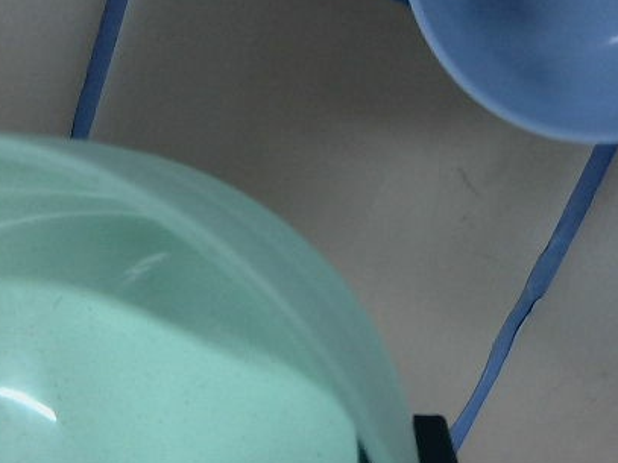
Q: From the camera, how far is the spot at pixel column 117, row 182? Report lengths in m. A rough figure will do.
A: approximately 0.14 m
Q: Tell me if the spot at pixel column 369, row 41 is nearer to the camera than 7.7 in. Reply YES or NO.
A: NO
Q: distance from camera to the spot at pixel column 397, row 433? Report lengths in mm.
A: approximately 134 mm
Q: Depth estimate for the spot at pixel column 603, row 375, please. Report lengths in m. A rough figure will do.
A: approximately 0.35 m
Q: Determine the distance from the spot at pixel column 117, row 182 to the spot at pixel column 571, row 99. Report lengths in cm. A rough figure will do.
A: approximately 19 cm
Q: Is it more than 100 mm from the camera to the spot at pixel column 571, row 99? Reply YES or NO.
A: YES
